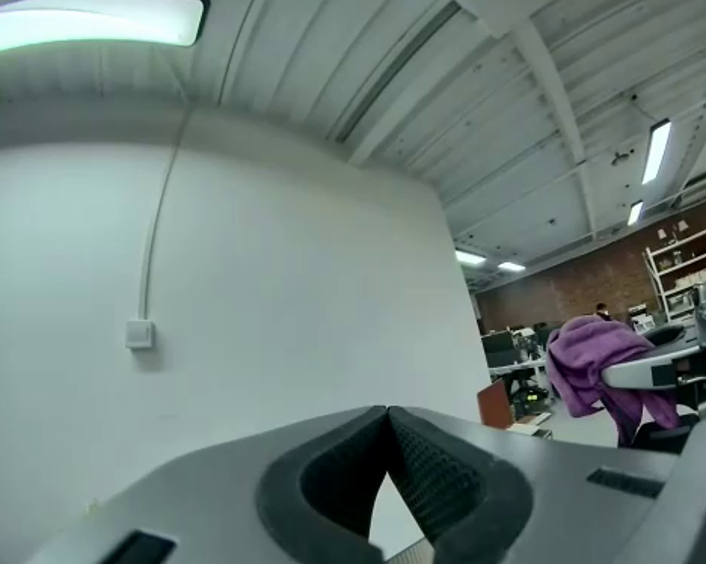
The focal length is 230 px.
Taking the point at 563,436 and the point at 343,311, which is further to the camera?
the point at 563,436

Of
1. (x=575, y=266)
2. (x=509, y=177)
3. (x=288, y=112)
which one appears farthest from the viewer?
(x=575, y=266)

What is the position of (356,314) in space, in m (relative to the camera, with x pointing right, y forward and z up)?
(0.017, 1.078, -0.154)

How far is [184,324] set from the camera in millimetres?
698

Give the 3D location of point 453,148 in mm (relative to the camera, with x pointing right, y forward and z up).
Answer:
(786, 1610, 1106)

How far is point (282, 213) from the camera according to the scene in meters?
1.05

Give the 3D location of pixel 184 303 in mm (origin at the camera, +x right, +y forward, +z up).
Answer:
(-592, 720, -69)

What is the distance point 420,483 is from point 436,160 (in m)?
2.12

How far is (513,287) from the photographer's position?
4.60 metres

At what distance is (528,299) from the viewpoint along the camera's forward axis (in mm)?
4356

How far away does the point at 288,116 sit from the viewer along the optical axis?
1.25 meters

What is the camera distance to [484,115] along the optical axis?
129.0cm

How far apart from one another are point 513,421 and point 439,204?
6.614 ft

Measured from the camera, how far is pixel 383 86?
111.7 cm

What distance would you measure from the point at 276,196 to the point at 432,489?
118.7 centimetres

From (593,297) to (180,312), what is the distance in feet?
20.38

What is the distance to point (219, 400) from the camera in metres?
0.67

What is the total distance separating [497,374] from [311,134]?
3.98m

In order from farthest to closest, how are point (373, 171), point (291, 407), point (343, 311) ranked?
point (373, 171) > point (343, 311) > point (291, 407)

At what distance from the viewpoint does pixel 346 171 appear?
4.611 ft

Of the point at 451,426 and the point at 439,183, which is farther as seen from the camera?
the point at 439,183

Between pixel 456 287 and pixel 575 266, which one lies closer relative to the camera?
pixel 456 287

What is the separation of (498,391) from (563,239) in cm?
418.4
